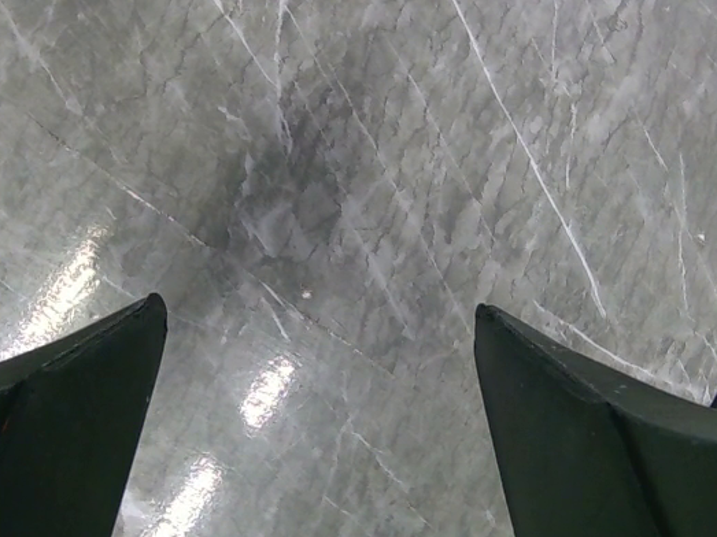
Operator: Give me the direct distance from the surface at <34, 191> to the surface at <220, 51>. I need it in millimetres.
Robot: Estimated: 98mm.
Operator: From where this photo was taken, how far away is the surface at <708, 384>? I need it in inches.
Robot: It's about 13.4in away.
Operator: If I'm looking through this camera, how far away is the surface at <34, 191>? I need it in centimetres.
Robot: Its depth is about 21.2cm.
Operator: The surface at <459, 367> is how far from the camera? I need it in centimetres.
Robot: It's roughly 28.2cm from the lens.
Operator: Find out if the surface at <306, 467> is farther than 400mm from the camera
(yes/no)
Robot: no
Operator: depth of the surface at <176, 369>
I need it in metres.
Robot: Depth: 0.237m.
